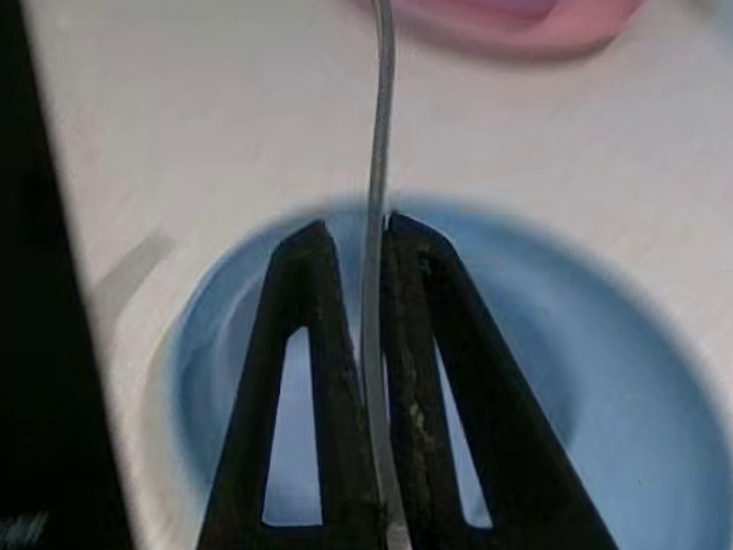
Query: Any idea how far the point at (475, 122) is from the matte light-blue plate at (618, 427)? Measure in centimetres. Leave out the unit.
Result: 18.7
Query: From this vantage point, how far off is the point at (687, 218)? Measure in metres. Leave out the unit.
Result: 0.453
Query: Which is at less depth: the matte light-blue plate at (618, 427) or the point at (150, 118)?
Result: matte light-blue plate at (618, 427)
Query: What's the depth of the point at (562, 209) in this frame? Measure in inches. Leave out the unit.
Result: 17.2
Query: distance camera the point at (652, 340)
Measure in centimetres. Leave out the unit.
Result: 35.8
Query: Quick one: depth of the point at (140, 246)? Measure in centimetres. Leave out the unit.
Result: 36.5
